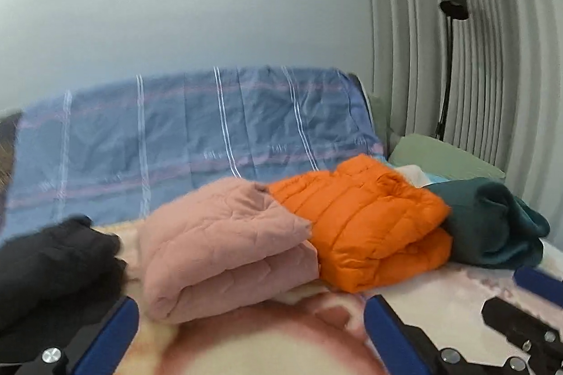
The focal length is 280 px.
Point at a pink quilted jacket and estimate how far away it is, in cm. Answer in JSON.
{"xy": [222, 243], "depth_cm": 30.5}
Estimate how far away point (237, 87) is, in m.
1.025
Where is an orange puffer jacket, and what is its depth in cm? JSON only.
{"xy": [367, 221], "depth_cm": 33.9}
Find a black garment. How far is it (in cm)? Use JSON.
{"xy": [51, 266], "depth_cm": 25.3}
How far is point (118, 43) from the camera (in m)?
0.907
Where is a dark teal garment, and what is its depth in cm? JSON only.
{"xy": [489, 221], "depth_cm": 29.5}
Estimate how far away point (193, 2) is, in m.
0.937
